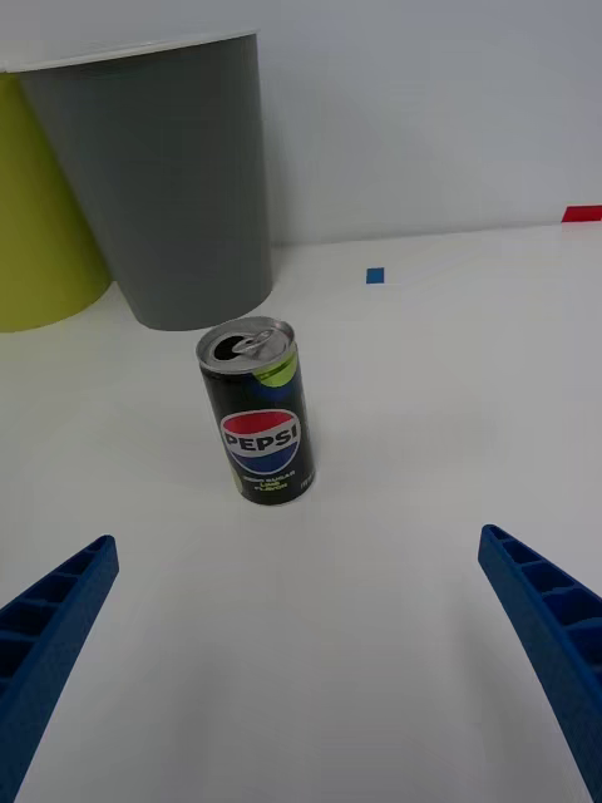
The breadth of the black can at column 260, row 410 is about 1.9 in.
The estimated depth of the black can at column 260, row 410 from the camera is 9.9 in.
